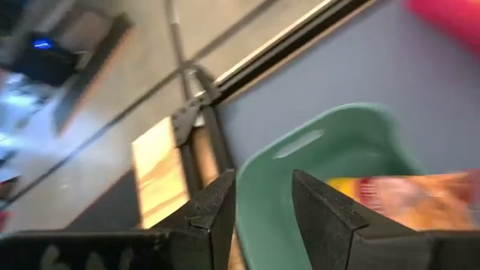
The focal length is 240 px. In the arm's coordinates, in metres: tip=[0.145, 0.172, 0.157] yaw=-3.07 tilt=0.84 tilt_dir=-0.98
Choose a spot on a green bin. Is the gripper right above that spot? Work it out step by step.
Green bin: pixel (346, 145)
Spot straight below the gripper: (332, 205)
Error right in the picture ~ 0.024 m
Error up in the picture ~ 0.053 m
Picture right, in the arm's axes = (cos(yaw), sin(yaw)) = (cos(-3.07), sin(-3.07)) = (-0.997, -0.072)
Picture up, in the arm's axes = (-sin(yaw), cos(yaw)) = (0.072, -0.997)
Move = error right * picture right + error up * picture up = 0.024 * (-0.997, -0.072) + 0.053 * (0.072, -0.997) = (-0.020, -0.055) m
New position = tip + move = (0.145, 0.172) + (-0.020, -0.055) = (0.125, 0.117) m
Length of the move = sqrt((-0.020)**2 + (-0.055)**2) = 0.059 m
Lined up (within 0.02 m)? 0.059 >= 0.02, so no
